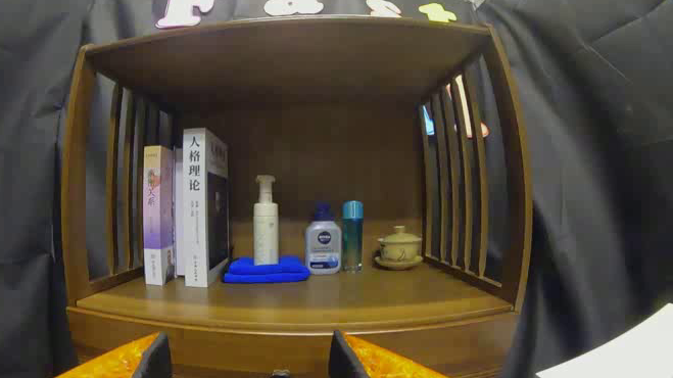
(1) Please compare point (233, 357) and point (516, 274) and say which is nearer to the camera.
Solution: point (233, 357)
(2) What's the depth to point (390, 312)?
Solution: 355mm
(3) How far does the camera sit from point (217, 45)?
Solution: 388mm
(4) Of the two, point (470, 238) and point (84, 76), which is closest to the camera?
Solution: point (84, 76)
